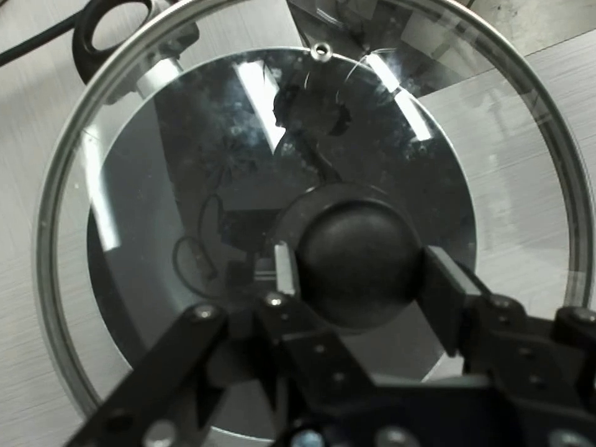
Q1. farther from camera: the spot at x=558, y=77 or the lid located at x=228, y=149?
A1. the spot at x=558, y=77

